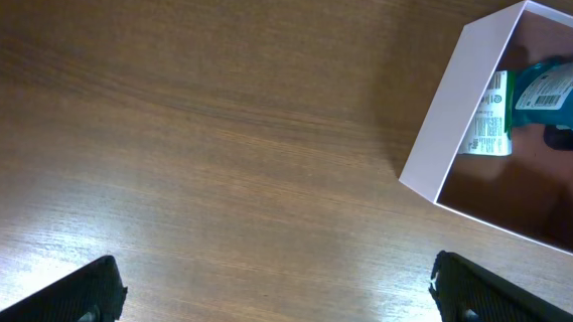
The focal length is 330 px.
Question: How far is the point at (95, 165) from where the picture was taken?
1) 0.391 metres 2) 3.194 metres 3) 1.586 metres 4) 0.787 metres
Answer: 1

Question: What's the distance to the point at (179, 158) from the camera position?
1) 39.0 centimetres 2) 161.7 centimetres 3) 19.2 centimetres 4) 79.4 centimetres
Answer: 1

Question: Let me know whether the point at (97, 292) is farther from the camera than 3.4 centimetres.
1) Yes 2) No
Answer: 1

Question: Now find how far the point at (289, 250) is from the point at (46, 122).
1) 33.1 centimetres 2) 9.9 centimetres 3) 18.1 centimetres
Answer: 1

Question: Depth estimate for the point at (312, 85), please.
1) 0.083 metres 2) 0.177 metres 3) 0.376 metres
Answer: 3

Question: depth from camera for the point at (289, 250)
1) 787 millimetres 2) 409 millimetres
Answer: 2

